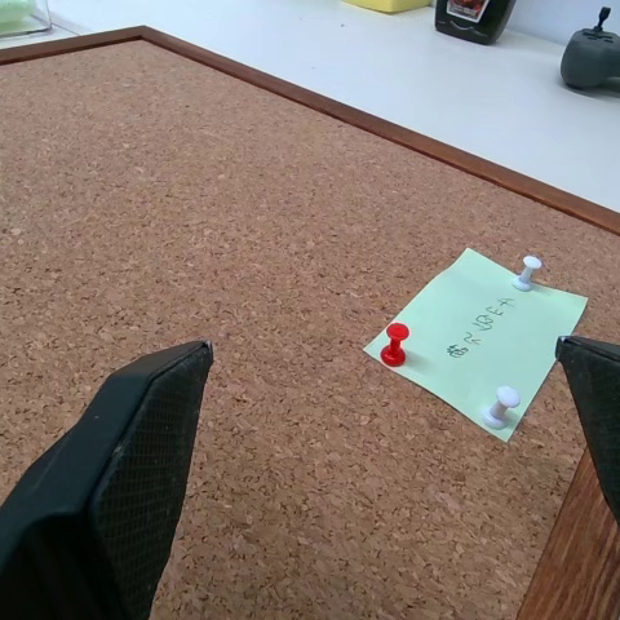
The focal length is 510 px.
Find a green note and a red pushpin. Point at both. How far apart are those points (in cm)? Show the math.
Green note: at (478, 339), depth ≈ 17.3 cm
Red pushpin: at (393, 344), depth ≈ 15.6 cm
Offset in the image plane ≈ 3.1 cm
Depth offset = 17.3 - 15.6 = 1.7 cm
Total distance = √(offset in the image plane² + depth offset²) = √(3.1² + 1.7²) = 3.5 cm
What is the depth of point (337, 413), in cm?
14.4
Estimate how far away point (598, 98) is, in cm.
42.1
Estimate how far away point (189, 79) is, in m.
0.32
